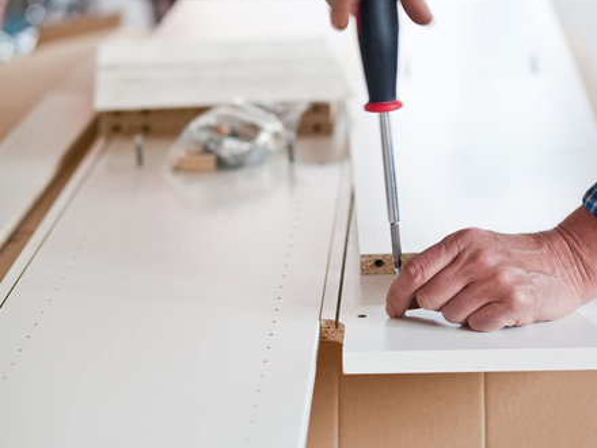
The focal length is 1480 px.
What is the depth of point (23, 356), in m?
1.22
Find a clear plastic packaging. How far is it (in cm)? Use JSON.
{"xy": [236, 136], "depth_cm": 161.9}
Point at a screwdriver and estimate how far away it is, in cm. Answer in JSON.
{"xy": [383, 78], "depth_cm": 123.8}
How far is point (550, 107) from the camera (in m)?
1.69
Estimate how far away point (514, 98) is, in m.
1.74
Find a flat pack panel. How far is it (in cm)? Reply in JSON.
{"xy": [512, 348], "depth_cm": 119.5}
